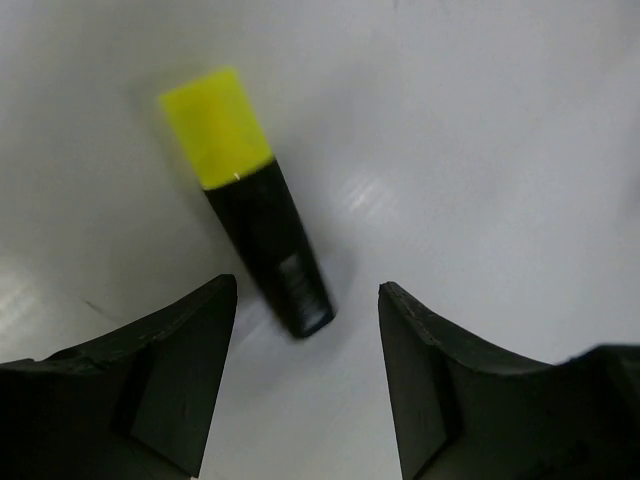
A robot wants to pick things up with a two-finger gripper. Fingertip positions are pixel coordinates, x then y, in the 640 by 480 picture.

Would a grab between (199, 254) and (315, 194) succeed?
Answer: Yes

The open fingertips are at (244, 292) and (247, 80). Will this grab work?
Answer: No

